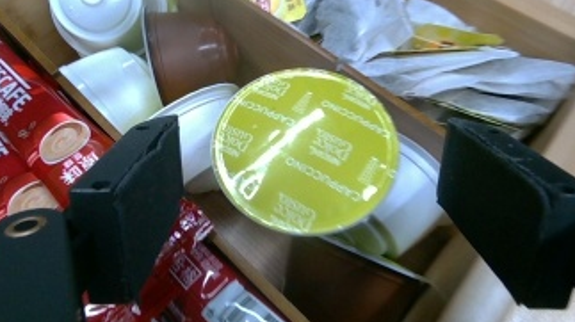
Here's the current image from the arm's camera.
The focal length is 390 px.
the yellow-lidded capsule breadth:
2.1 inches
